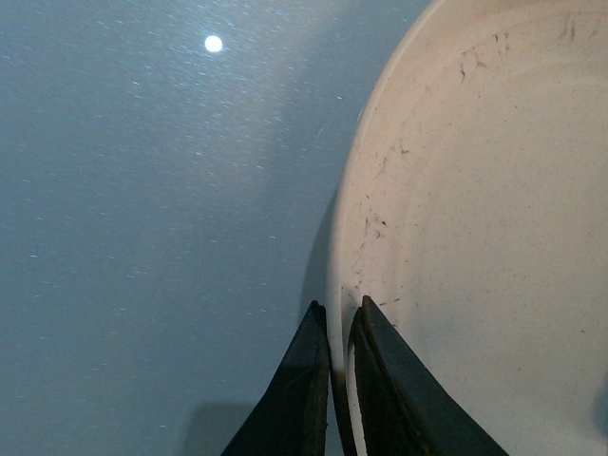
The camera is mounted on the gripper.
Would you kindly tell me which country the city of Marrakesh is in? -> Morocco
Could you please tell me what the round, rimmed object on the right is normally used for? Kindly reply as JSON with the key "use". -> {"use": "holding or serving food"}
If I'm looking through this camera, how far away is the point at <560, 359>, in cm? -> The point at <560, 359> has a depth from the camera of 11.9 cm.
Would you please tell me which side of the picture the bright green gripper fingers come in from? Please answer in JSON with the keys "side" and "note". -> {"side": "bottom", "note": "The gripper fingers are black, not bright green."}
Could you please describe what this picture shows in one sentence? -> Black gripper fingers reach in from the bottom to the rim of a pale, scuffed plate on a speckled blue-grey surface.
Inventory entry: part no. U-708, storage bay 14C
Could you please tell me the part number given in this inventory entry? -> The part number is U-708.
Estimate the real-world distance between the plate at pixel <494, 218> and the point at <179, 339>. Answer in cm. -> The actual distance between the plate at pixel <494, 218> and the point at <179, 339> is close to 10.2 cm.
What depth does the camera see the plate at pixel <494, 218> at, in cm? -> The plate at pixel <494, 218> appears at a camera distance of 11.7 cm.
